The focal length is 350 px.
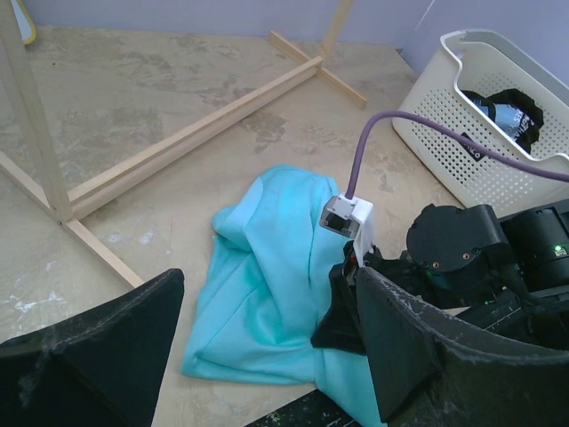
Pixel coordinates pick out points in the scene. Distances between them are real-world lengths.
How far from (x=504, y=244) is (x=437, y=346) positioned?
0.215 meters

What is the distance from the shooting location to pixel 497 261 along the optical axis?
10.46 inches

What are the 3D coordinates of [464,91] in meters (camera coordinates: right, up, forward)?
(0.395, 0.282, 0.771)

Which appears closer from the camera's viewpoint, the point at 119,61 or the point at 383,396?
the point at 383,396

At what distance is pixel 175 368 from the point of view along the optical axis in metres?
0.375

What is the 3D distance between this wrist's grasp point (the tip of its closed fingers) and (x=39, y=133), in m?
0.248

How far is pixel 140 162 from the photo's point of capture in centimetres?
45.1

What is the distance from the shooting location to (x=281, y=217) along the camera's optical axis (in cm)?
45.9

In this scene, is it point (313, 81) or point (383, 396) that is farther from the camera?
point (313, 81)

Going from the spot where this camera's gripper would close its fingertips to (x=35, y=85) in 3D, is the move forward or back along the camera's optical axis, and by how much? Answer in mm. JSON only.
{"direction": "forward", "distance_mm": 98}

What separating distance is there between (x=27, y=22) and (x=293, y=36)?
533mm

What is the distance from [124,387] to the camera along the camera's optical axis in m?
0.093

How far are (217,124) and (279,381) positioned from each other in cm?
39.1

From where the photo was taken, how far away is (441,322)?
0.280 ft

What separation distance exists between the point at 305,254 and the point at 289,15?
2.021 ft

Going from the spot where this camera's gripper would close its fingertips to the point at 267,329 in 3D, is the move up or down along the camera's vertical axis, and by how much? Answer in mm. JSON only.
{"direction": "down", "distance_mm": 101}

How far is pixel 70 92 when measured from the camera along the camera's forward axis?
1.745 feet

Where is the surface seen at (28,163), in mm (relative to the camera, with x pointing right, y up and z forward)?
(-342, 70, 449)

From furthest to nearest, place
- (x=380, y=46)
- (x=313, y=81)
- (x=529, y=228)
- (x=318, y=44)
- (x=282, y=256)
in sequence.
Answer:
(x=380, y=46)
(x=318, y=44)
(x=313, y=81)
(x=282, y=256)
(x=529, y=228)

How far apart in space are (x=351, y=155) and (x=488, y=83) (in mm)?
404

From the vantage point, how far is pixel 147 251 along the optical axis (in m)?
0.435

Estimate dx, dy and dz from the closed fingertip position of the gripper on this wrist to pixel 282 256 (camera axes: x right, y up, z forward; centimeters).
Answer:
(0.0, -2.3, 26.8)

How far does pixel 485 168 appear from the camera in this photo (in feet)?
2.026

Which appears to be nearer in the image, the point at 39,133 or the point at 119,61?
the point at 39,133

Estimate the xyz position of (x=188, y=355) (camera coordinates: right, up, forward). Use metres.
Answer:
(-0.107, -0.147, 0.365)

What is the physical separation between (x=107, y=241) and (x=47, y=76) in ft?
1.021

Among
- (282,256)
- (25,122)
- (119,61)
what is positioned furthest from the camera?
(119,61)
